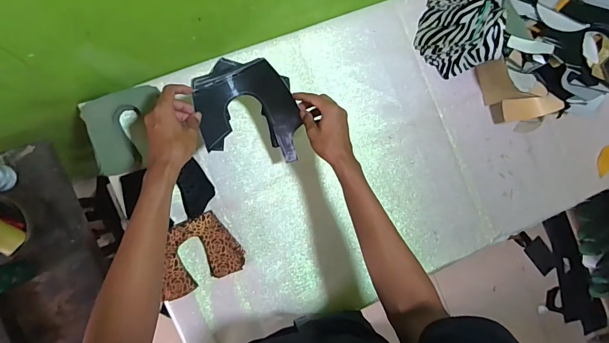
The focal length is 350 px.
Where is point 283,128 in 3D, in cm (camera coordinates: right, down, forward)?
(-3.6, -7.6, 63.5)

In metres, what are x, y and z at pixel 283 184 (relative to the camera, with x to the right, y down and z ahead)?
(-0.042, 0.028, 0.740)

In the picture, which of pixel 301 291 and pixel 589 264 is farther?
pixel 589 264

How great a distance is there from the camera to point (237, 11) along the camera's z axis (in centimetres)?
58.6

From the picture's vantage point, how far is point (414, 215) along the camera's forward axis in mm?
776

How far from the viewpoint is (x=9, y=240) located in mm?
620

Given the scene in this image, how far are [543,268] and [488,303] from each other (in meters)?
0.321

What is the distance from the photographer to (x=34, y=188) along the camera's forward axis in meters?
0.687

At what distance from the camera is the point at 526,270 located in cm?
156.7

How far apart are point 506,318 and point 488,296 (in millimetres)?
128

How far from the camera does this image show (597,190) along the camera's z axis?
2.732ft

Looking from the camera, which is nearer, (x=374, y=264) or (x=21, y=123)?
(x=374, y=264)

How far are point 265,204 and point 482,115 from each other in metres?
0.532

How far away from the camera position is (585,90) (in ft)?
2.331

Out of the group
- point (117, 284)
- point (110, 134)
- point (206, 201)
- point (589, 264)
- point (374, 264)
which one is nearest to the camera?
point (117, 284)

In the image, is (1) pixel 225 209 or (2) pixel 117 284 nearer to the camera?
(2) pixel 117 284

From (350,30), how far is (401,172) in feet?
1.077

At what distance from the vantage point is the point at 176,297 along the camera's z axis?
2.174 ft

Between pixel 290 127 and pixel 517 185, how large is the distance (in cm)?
56.6

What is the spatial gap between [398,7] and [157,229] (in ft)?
2.215

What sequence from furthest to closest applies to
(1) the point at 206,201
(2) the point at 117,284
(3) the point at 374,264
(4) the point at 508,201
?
(4) the point at 508,201
(1) the point at 206,201
(3) the point at 374,264
(2) the point at 117,284

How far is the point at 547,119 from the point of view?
809 mm

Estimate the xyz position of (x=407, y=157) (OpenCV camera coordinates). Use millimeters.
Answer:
(229, -30, 779)
